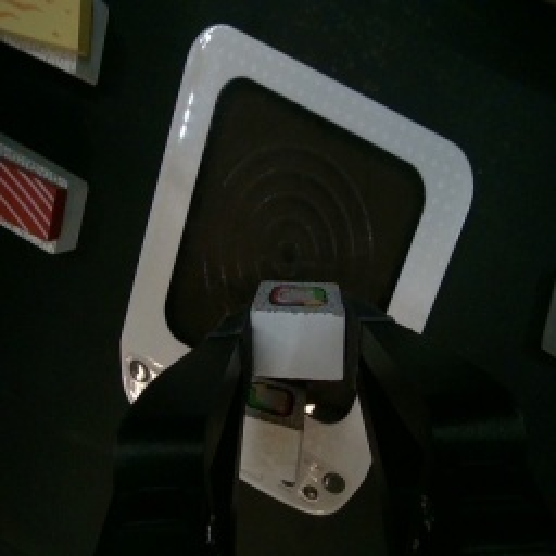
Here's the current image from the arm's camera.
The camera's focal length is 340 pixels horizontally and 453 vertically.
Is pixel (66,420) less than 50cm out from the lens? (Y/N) Y
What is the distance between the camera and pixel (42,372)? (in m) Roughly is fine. 0.23m
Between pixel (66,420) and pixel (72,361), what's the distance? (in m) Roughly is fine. 0.03m
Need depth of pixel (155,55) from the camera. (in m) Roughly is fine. 0.19m
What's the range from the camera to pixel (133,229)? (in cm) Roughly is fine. 21cm
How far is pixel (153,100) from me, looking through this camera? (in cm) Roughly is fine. 20cm
